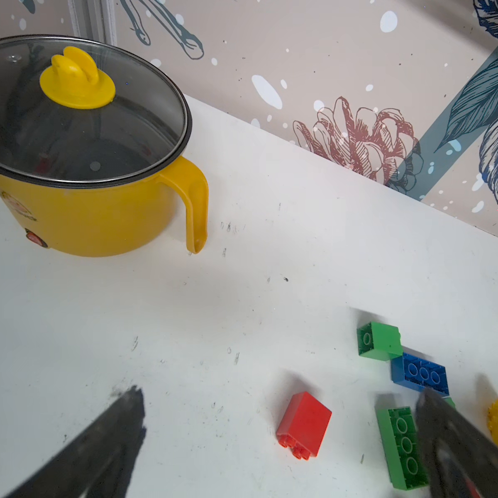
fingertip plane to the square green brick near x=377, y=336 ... 18.1 cm
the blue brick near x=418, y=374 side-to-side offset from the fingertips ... 16.8 cm right
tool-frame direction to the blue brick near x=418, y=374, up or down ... down
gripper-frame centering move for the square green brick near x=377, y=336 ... 11.6 cm right; 14.8 cm down
